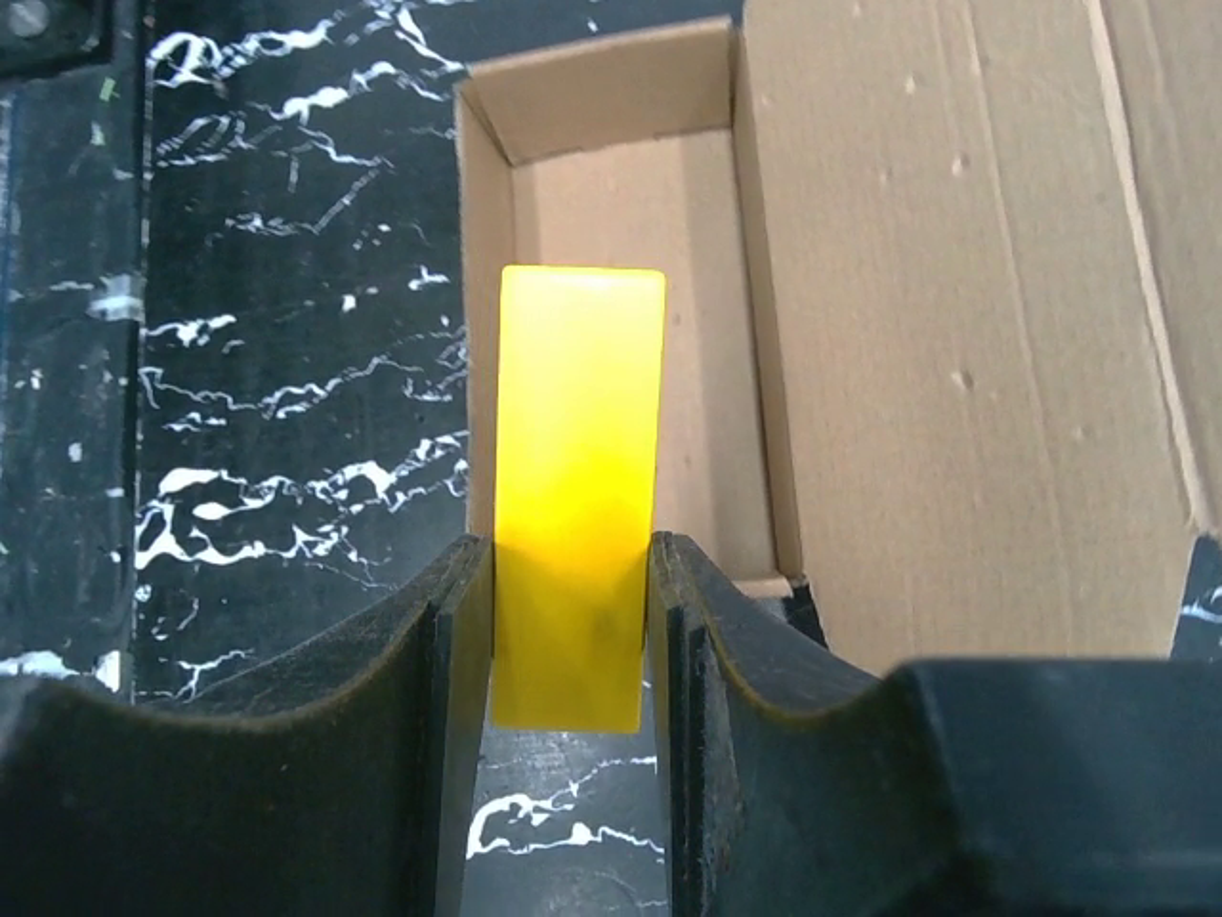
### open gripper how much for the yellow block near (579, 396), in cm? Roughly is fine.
roughly 3 cm

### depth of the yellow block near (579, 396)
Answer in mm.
Around 138 mm.

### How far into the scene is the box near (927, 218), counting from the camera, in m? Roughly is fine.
0.19 m from the camera.

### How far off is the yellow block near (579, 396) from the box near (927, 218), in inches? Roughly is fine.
I get 4 in.

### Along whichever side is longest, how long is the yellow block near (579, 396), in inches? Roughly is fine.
Around 3 in, longest side.

